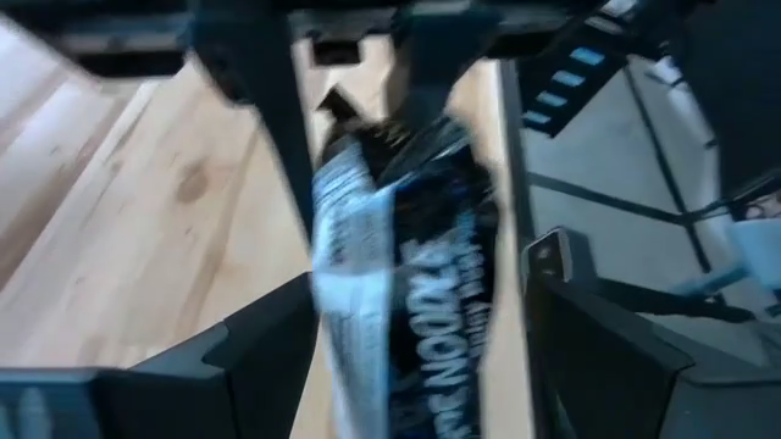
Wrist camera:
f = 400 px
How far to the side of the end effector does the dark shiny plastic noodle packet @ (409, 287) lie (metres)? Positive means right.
-0.007
